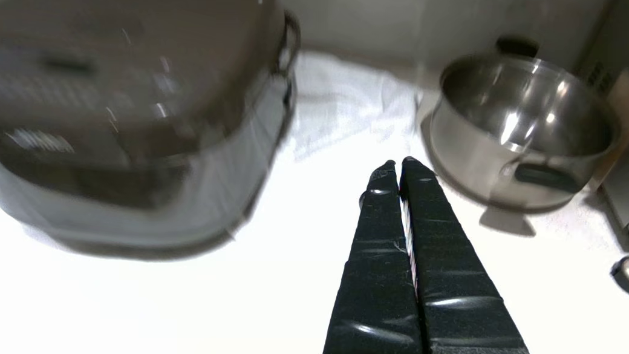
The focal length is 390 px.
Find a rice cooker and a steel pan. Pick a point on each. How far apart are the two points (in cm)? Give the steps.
Rice cooker: pixel (134, 121), depth ≈ 28.0 cm
Steel pan: pixel (522, 121), depth ≈ 60.8 cm
Gap across the image ≈ 41.3 cm
Depth gap = 60.8 - 28.0 = 32.8 cm
Straight-line distance = √(gap across the image² + depth gap²) = √(41.3² + 32.8²) = 52.7 cm
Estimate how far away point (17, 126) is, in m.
0.27
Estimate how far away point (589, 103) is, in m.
0.55
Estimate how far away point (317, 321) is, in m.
0.39
